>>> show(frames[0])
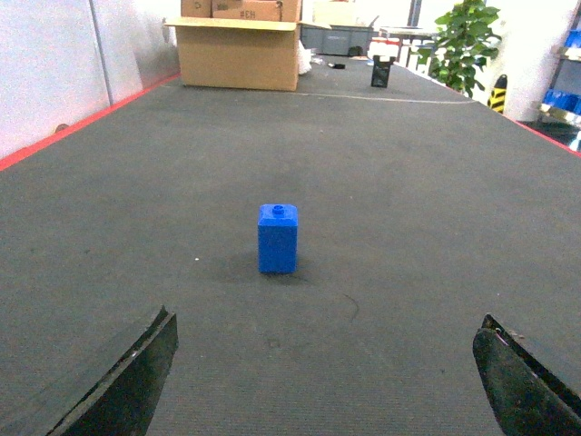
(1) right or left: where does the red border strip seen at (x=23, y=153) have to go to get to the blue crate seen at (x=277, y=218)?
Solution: right
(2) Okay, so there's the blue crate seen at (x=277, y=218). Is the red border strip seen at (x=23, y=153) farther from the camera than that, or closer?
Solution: farther
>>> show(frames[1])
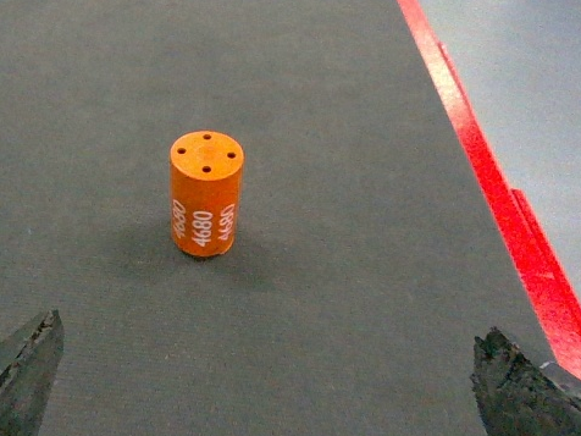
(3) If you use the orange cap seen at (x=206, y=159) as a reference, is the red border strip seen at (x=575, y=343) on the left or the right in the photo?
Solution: right
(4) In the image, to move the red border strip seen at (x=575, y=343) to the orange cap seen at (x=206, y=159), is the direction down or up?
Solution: up
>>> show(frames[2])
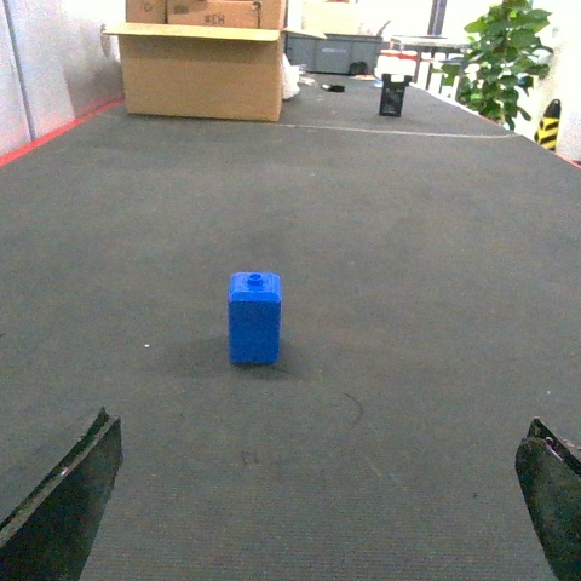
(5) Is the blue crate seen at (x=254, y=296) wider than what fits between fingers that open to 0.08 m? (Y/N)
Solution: N
